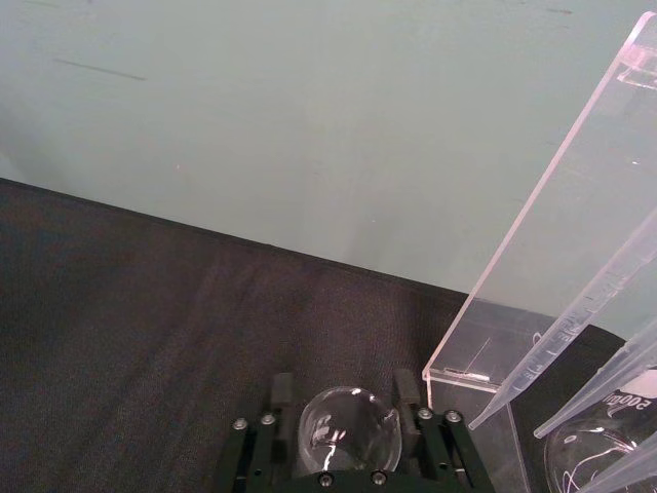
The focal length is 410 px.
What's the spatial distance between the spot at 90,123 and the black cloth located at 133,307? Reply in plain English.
roughly 44 centimetres
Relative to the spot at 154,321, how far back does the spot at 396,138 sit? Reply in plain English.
That's about 27 centimetres.
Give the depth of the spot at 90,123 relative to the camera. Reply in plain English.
The depth is 55 centimetres.
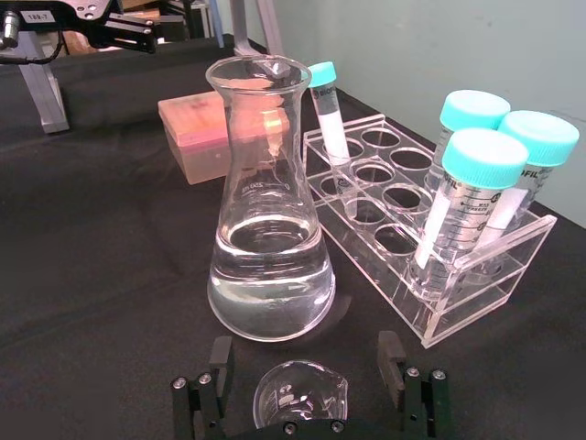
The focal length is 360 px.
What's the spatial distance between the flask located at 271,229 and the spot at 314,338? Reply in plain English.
roughly 8 centimetres
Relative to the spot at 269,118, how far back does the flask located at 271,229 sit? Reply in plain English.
That's about 4 centimetres.
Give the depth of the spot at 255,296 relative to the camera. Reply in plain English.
The depth is 20 centimetres.
